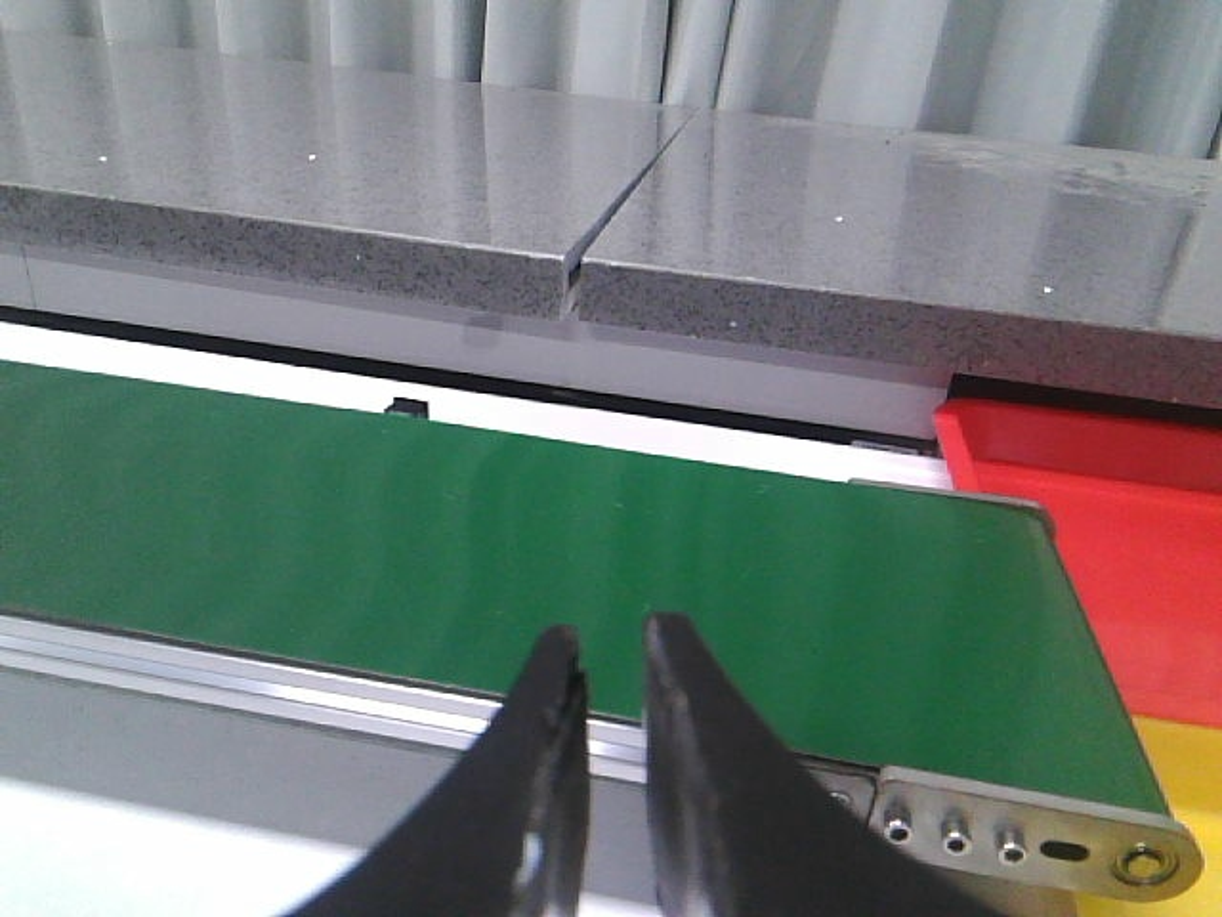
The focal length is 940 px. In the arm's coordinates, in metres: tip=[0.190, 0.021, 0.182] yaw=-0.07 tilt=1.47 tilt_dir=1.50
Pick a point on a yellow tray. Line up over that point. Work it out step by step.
Yellow tray: at (1196, 765)
Where the gripper would land: below the image
Gap right in the image ~ 0.211 m
Gap up in the image ~ 0.157 m
Image right, in the arm's axes = (cos(yaw), sin(yaw)) = (cos(-0.07), sin(-0.07)) = (0.998, -0.070)
Image up, in the arm's axes = (-sin(yaw), cos(yaw)) = (0.070, 0.998)
Move = gap right * image right + gap up * image up = 0.211 * (0.998, -0.070) + 0.157 * (0.070, 0.998) = (0.222, 0.142) m
New position = tip + move = (0.190, 0.021) + (0.222, 0.142) = (0.412, 0.163) m
Distance to move = sqrt(0.222**2 + 0.142**2) = 0.264 m
Already lined up (within 0.02 m)? 0.264 >= 0.02, so no
